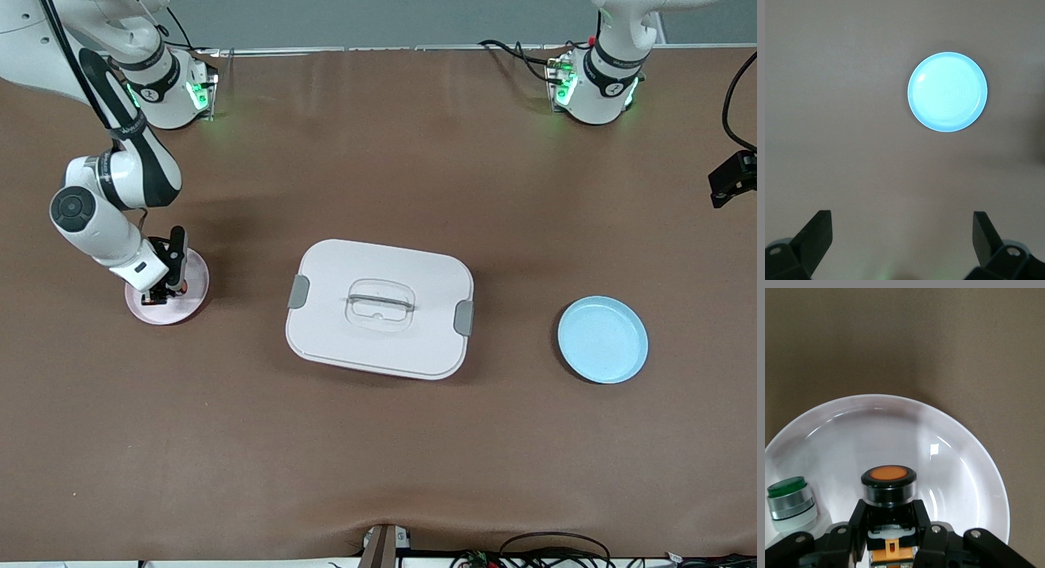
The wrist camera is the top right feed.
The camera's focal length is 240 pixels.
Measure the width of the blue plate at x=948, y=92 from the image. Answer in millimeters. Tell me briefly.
About 188 mm, judging by the image.
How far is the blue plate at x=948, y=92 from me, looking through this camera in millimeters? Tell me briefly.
Looks like 574 mm.
